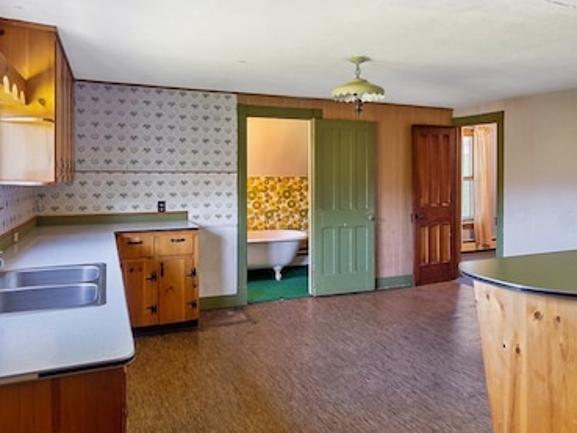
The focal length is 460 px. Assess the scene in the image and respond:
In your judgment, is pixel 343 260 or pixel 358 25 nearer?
pixel 358 25

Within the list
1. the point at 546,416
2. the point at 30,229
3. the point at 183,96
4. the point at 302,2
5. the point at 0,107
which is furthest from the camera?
the point at 183,96

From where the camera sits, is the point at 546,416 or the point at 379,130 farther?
the point at 379,130

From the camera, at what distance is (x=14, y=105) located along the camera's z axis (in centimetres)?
263

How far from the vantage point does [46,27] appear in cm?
267

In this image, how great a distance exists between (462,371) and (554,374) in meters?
1.75

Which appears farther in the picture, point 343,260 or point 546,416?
point 343,260

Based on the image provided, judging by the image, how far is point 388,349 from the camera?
12.1 feet

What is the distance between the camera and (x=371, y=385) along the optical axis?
3099mm

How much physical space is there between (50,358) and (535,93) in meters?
4.95

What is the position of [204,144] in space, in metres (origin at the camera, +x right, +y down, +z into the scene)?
(-0.87, -0.76, 4.80)

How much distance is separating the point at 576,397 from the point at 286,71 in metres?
3.03

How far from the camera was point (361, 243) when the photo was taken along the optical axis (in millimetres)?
5438

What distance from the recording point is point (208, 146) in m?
4.82

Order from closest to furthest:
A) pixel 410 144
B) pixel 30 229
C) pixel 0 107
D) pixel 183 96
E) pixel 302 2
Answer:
pixel 302 2
pixel 0 107
pixel 30 229
pixel 183 96
pixel 410 144

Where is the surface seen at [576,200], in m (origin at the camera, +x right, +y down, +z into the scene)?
(2.82, -0.16, 4.41)

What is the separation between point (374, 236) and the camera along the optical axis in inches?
217

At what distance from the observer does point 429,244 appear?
5.80 m

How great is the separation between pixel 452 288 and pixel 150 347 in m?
3.52

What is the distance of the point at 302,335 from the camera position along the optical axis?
4.07 meters

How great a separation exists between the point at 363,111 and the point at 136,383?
372 cm

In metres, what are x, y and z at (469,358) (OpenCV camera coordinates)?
(1.37, 1.05, 3.51)

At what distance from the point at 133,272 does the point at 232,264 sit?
117 centimetres
